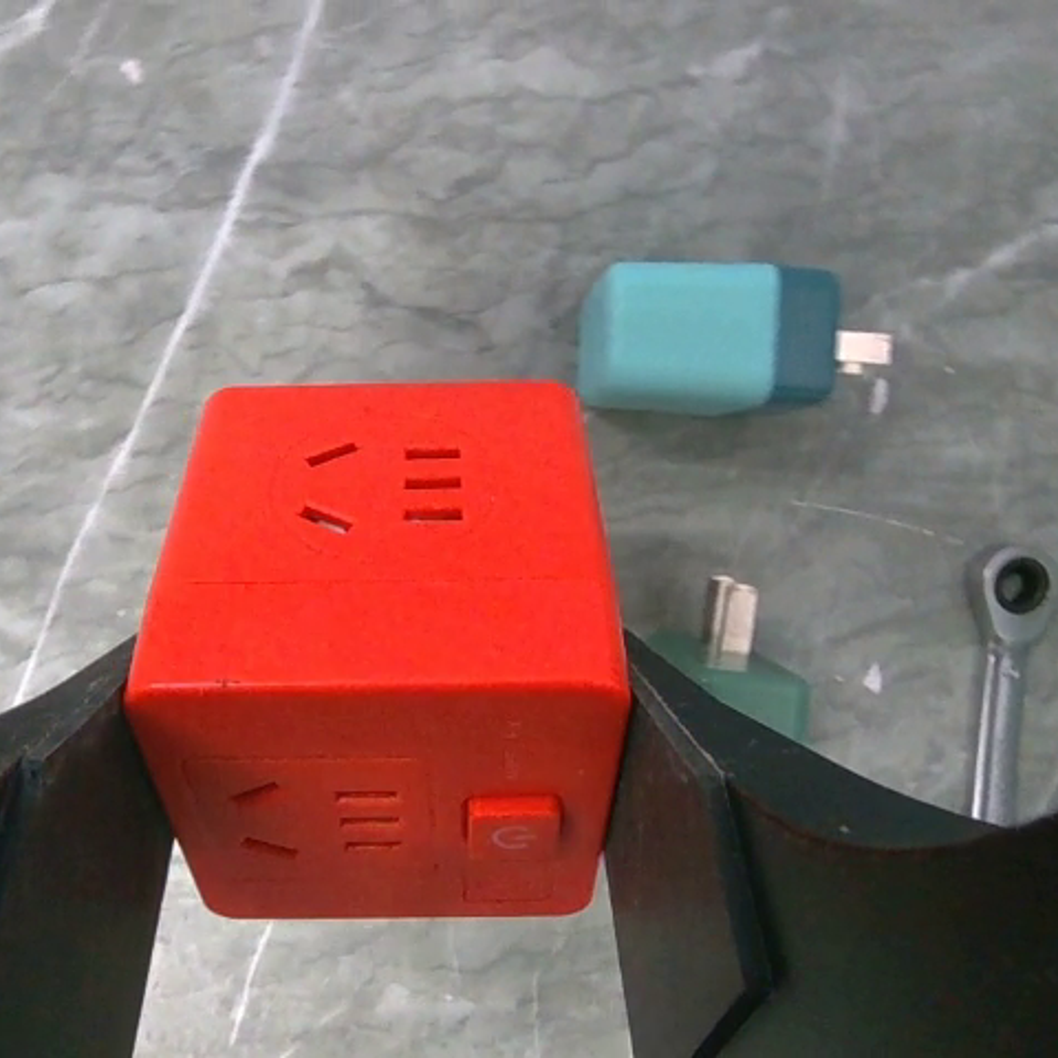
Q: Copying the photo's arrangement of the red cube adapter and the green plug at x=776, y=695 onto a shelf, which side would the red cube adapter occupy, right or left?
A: left
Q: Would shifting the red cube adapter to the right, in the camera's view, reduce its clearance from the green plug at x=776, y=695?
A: yes
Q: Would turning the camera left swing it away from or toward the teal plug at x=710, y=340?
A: away from
